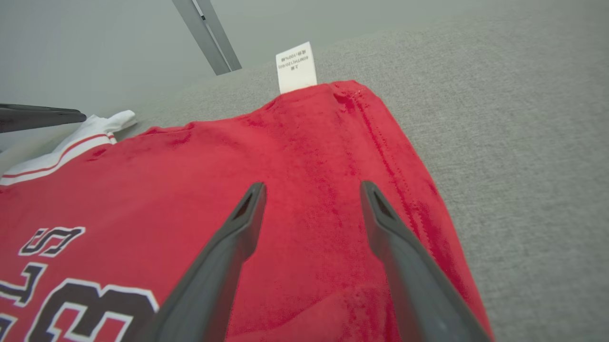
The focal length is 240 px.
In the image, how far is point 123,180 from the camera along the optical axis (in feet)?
0.60

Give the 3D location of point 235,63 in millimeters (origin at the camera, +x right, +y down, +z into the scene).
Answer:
(-183, -284, 620)

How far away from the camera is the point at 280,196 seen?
0.452 ft

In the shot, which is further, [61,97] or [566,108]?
[61,97]

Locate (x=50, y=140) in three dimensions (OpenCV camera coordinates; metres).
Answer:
(-0.373, -0.044, 0.328)

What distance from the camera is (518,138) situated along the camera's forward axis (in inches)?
5.05

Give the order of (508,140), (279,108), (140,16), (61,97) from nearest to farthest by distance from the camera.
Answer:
(508,140), (279,108), (140,16), (61,97)

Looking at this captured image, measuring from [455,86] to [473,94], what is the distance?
1.5 centimetres

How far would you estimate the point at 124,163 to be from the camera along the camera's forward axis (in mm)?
197

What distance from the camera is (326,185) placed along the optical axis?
0.13 metres

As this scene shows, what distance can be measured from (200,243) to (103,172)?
0.446 feet

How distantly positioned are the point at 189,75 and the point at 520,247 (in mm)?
742

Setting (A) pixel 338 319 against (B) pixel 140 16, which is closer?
(A) pixel 338 319

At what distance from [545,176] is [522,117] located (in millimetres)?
45

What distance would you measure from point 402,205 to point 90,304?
6.94 inches

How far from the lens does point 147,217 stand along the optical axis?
14.8 cm

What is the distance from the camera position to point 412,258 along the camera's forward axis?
68 millimetres

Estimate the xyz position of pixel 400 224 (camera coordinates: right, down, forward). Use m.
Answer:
(0.033, 0.019, 0.080)

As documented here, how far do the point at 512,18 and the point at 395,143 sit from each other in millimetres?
216

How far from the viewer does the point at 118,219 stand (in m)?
0.15

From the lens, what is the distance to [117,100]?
0.70 meters

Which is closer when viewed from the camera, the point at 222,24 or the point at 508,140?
the point at 508,140

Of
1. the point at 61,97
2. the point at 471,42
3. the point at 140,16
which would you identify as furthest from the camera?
the point at 61,97
